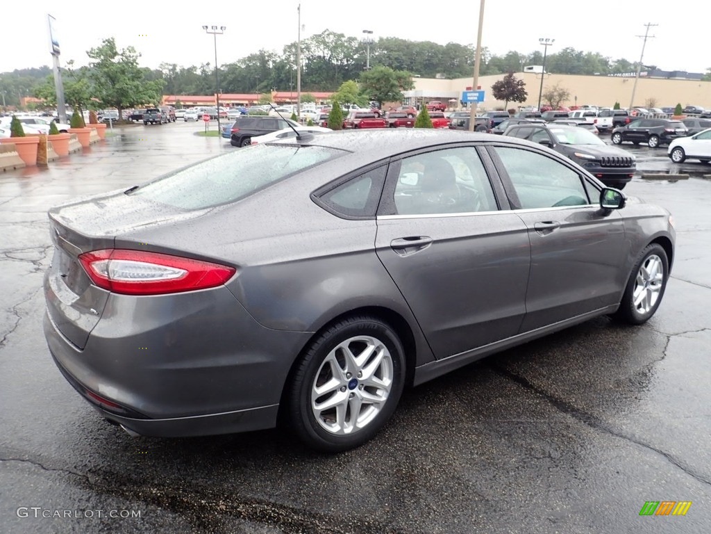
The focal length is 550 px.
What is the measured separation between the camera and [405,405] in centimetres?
339

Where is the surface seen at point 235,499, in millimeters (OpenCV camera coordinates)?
(-542, 1051, 2494)

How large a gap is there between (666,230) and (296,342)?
3.61m

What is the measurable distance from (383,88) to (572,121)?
33.9 m

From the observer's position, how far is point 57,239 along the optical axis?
2.79m

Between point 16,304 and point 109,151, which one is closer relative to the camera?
point 16,304

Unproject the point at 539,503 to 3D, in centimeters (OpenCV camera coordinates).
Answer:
(84, 108, 253)

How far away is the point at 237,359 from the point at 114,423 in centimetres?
64

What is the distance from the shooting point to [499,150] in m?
3.59

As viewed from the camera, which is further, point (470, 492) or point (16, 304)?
point (16, 304)

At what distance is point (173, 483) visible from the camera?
8.52 feet

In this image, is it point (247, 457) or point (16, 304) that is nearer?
point (247, 457)

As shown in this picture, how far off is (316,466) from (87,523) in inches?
40.5

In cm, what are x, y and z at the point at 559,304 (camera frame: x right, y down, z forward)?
(140, 26, 378)

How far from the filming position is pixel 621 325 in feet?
15.5

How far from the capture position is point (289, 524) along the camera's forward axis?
2.34 m

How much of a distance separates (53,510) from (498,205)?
9.27ft

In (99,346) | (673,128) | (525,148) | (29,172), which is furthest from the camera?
(673,128)

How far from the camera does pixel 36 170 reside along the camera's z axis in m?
16.7

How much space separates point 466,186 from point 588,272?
1235 millimetres

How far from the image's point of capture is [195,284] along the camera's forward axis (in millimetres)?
2266

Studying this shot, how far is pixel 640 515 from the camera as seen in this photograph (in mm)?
2471

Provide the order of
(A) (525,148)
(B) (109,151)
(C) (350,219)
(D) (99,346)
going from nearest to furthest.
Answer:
(D) (99,346)
(C) (350,219)
(A) (525,148)
(B) (109,151)
